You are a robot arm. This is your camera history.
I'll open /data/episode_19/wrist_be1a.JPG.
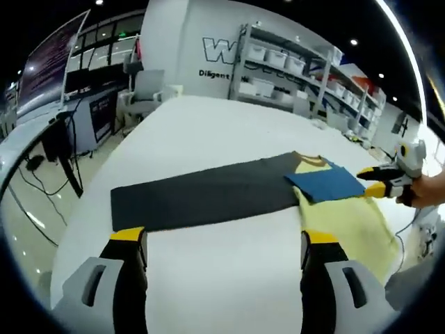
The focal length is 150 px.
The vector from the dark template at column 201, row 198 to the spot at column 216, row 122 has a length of 357 mm.
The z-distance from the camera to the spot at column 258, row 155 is 370 mm.
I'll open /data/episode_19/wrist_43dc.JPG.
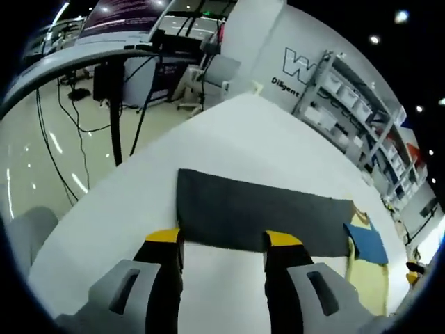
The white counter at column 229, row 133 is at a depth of 306 mm.
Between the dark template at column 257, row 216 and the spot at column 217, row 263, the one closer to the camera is the spot at column 217, row 263.
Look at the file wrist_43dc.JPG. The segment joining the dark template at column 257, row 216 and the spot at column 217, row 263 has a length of 79 mm.
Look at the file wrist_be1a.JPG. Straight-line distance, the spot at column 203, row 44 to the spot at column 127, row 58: 1288 mm.
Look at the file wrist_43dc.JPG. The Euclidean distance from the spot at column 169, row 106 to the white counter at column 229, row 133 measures 2126 mm.
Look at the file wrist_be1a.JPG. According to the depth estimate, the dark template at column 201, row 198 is 223 mm from the camera.
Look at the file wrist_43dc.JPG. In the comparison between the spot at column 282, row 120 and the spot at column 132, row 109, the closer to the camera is the spot at column 282, row 120.
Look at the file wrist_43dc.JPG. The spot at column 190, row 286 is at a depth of 91 mm.
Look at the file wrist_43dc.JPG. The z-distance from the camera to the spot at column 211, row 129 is 288 mm.
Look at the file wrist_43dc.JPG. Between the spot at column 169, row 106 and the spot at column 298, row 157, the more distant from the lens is the spot at column 169, row 106.
